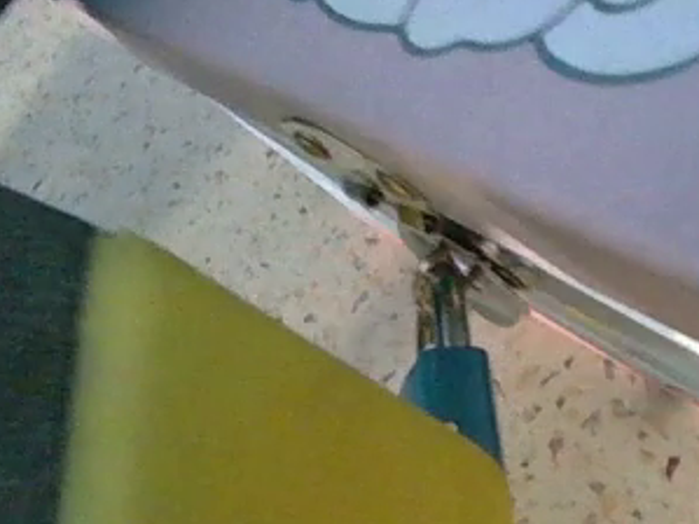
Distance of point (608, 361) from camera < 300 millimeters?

yep

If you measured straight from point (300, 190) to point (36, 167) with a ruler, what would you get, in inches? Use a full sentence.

The 3D distance between point (300, 190) and point (36, 167) comes to 5.4 inches.

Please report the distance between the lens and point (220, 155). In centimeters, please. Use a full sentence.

In this image, the depth of point (220, 155) is roughly 24.8 centimeters.

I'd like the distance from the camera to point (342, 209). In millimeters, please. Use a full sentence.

The z-distance from the camera to point (342, 209) is 205 millimeters.

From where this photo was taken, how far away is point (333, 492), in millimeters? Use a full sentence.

The camera is separated from point (333, 492) by 59 millimeters.

